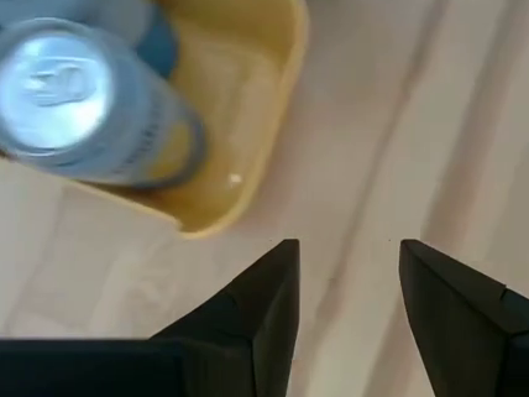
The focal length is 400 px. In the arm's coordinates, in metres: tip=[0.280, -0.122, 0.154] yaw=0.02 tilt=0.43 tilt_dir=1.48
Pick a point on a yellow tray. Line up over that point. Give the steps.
Yellow tray: at (232, 5)
Going straight down, the gripper lands at: (319, 237)
Offset right in the image ~ -0.054 m
Offset up in the image ~ 0.142 m
Image right, in the arm's axes = (cos(yaw), sin(yaw)) = (cos(0.02), sin(0.02)) = (1.000, 0.020)
Image up, in the arm's axes = (-sin(yaw), cos(yaw)) = (-0.020, 1.000)
Move = offset right * image right + offset up * image up = -0.054 * (1.000, 0.020) + 0.142 * (-0.020, 1.000) = (-0.057, 0.141) m
New position = tip + move = (0.280, -0.122) + (-0.057, 0.141) = (0.223, 0.019) m
Length of the move = sqrt((-0.057)**2 + 0.141**2) = 0.152 m
Lined up to begin with (within 0.02 m)? 0.152 >= 0.02, so no
